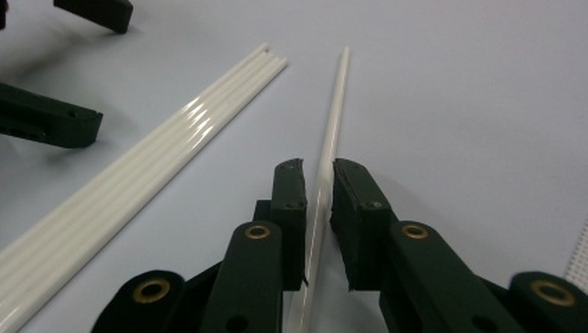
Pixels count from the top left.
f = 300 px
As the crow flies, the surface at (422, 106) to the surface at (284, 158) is 7 cm.
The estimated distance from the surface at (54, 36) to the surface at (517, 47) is 29 cm.
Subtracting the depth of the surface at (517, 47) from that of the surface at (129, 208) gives -2 cm.
